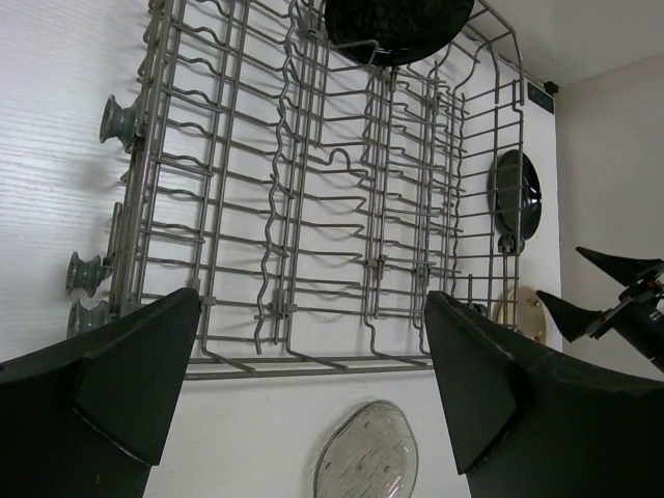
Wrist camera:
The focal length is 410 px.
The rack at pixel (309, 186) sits 0.426 m from the camera.
